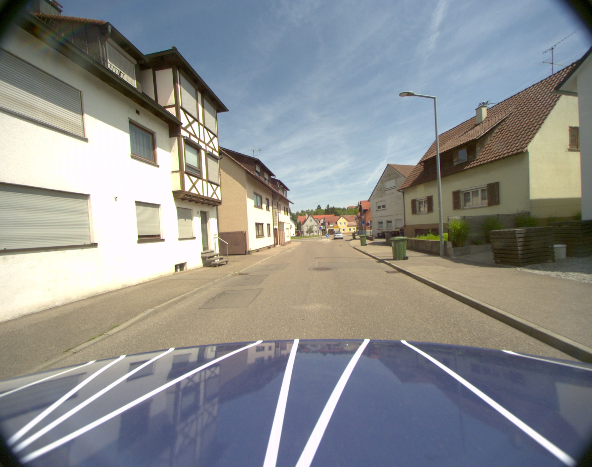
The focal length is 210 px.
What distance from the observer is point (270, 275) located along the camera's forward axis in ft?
28.6

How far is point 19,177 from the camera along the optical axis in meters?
4.47

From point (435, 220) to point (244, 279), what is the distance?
15729 mm

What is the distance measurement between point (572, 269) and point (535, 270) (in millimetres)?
1054

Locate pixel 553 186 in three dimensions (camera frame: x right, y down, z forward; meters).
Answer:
(13.60, -2.61, 11.01)

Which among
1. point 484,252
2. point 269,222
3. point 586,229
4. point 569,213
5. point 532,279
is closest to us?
point 532,279

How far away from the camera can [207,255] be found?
11045 millimetres

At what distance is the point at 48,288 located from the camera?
15.9 ft

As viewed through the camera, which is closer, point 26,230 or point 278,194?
point 26,230

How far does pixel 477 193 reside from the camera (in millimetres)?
13571

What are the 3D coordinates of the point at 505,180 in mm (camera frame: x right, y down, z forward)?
(11746, -3139, 11730)

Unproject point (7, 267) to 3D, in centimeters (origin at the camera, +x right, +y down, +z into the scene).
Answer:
(-591, 64, 424)

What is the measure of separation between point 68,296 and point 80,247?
4.17 feet

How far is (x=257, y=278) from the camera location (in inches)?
330

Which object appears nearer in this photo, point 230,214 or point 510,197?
point 510,197

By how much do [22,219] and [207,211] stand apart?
6.97m

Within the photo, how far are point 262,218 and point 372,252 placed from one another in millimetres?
10680

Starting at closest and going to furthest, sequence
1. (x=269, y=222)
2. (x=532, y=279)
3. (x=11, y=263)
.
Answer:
(x=11, y=263) → (x=532, y=279) → (x=269, y=222)

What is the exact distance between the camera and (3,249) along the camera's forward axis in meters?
4.27

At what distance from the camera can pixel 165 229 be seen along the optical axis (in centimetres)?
837

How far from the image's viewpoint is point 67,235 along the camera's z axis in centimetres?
532

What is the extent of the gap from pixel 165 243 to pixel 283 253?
10848 mm

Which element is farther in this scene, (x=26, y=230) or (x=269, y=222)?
(x=269, y=222)
